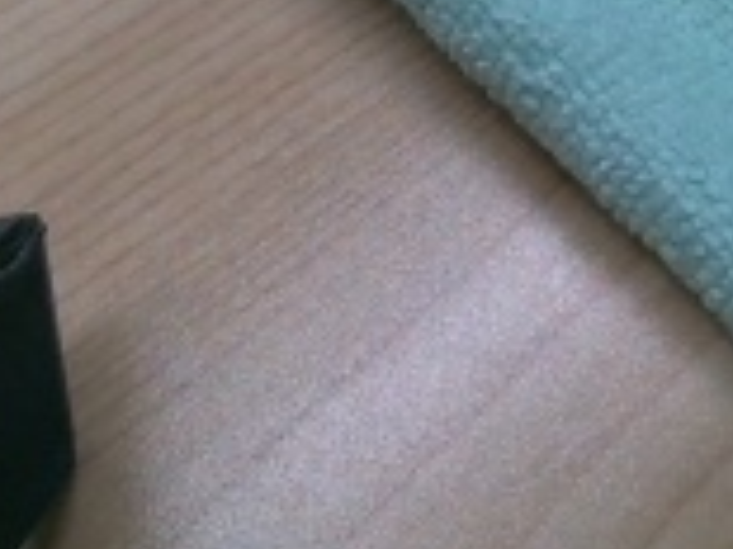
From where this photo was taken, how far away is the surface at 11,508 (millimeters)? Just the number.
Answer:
81
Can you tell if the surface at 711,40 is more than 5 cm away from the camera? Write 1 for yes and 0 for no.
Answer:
1
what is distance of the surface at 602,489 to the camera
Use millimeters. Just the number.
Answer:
95
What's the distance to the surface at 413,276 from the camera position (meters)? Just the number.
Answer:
0.105
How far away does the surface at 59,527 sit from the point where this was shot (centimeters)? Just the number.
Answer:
9.8
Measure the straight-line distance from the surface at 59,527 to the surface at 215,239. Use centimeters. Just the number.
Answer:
3.2
